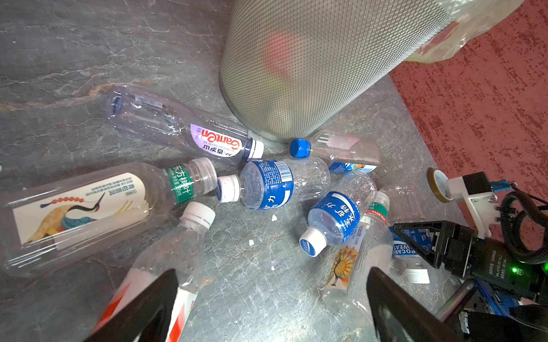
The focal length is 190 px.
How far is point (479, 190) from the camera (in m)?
0.285
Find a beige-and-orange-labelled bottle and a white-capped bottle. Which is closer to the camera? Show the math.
Beige-and-orange-labelled bottle: pixel (63, 220), depth ≈ 14.5 cm
White-capped bottle: pixel (271, 183), depth ≈ 23.5 cm
Compare the depths: 14.5 < 23.5
Closer to the camera: beige-and-orange-labelled bottle
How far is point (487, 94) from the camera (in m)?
0.536
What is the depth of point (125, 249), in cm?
20.2
